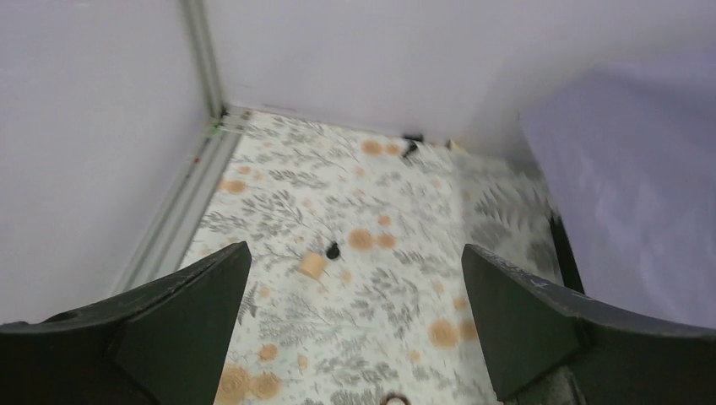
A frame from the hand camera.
[INFO] camera distance the point at <393, 140> minus the point at <147, 39>: 227 millimeters
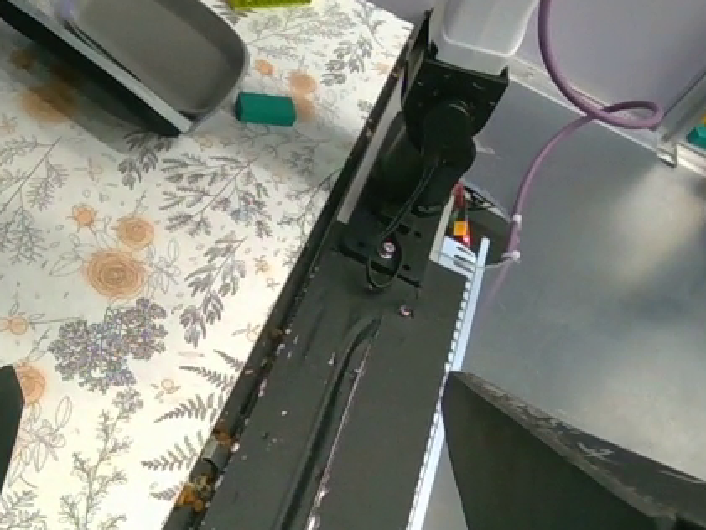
[INFO] camera distance the point at <643, 52> minus the point at <259, 207>: 263 millimeters
